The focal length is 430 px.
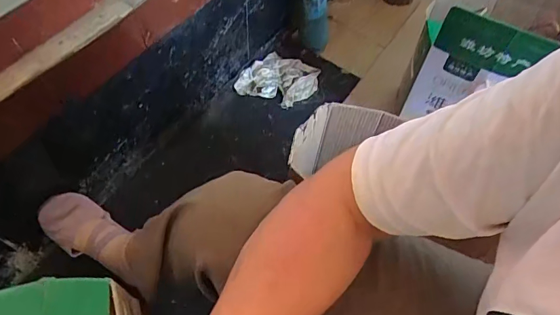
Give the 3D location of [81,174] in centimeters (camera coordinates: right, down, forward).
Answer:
(-35.3, 3.1, 76.0)

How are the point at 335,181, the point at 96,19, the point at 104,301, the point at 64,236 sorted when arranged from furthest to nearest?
the point at 64,236
the point at 96,19
the point at 104,301
the point at 335,181

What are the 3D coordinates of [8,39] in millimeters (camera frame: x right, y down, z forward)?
(-306, -133, 482)

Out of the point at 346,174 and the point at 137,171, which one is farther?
the point at 137,171

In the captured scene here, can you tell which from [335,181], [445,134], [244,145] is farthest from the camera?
[244,145]

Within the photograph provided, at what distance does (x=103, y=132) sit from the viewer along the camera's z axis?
74.1 centimetres

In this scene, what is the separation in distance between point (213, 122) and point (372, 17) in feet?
1.594

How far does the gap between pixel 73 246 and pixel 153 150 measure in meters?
0.232

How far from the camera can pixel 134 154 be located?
82.4 centimetres

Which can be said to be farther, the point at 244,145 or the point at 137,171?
the point at 244,145

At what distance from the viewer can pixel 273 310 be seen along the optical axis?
1.088 feet

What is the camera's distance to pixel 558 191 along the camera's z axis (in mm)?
245

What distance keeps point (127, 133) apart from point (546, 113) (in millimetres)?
687

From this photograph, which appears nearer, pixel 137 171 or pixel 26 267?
pixel 26 267

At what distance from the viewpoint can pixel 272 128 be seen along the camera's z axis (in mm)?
984

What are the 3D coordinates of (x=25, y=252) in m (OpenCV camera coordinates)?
(-0.426, 0.158, 0.716)

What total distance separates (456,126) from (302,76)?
0.763 meters

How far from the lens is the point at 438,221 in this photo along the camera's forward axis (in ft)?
1.003

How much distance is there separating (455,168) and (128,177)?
68.9 centimetres

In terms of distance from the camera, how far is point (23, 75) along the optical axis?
49.9cm

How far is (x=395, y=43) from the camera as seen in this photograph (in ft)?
3.443

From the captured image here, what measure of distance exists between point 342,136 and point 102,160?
0.423 metres

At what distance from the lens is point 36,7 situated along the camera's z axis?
0.476 meters
